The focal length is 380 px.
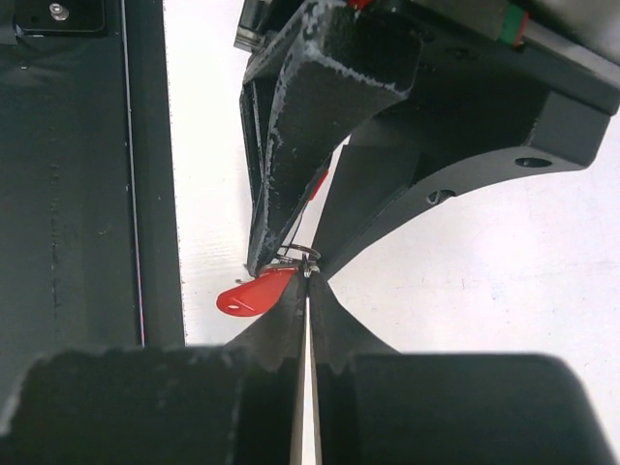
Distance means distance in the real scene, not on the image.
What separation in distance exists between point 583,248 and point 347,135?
1.397ft

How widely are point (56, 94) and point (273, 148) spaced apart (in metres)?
0.320

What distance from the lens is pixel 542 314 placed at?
38.8cm

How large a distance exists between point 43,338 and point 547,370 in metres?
0.366

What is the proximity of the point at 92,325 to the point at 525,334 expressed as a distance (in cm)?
40.7

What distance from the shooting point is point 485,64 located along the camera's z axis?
0.079 metres

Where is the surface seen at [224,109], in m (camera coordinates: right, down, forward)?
(-0.082, -0.120, 0.354)

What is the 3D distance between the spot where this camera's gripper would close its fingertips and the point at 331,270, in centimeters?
1.5

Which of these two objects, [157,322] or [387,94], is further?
[157,322]

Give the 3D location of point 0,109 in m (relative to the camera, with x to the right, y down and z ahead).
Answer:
(-0.261, -0.107, 0.315)

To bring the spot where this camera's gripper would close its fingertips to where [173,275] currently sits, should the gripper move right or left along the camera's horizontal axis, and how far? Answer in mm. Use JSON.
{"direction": "left", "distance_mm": 119}

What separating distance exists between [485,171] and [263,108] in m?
0.078

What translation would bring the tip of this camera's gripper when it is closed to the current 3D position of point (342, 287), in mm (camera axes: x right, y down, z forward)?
(31, 29, 205)

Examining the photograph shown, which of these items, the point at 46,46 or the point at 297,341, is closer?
the point at 297,341

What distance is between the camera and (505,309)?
1.250ft

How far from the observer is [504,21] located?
0.072 m

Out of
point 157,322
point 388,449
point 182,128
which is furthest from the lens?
point 182,128

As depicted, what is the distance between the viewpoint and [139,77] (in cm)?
34.5

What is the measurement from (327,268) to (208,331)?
8.26 inches

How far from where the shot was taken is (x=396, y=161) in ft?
0.405

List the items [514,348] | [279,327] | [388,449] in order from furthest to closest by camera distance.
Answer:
[514,348], [279,327], [388,449]

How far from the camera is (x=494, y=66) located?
78 millimetres

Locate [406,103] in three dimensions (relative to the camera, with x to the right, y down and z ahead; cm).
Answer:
(3.1, -4.4, 12.3)

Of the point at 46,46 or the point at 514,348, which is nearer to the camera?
the point at 46,46

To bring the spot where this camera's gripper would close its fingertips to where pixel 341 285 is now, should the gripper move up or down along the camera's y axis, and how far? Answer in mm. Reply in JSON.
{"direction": "down", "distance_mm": 27}

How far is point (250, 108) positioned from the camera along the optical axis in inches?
5.99

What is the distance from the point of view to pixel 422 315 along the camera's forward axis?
365 mm
